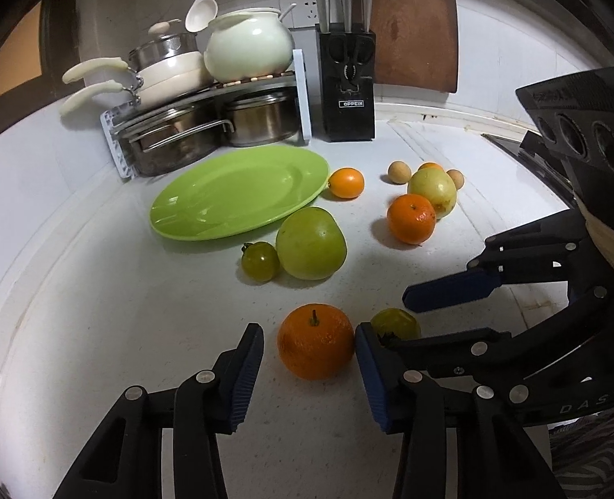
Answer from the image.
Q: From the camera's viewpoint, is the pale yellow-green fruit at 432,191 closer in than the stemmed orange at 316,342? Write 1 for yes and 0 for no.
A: 0
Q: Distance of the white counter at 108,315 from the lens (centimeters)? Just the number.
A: 17.3
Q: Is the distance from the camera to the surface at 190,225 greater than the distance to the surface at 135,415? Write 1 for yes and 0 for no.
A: 1
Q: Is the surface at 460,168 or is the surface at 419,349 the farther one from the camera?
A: surface at 460,168
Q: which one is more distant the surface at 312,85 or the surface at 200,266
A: surface at 312,85
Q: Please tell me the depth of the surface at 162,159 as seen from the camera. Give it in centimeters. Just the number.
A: 39.4
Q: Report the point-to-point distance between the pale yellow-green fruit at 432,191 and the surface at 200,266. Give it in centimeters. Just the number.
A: 21.4
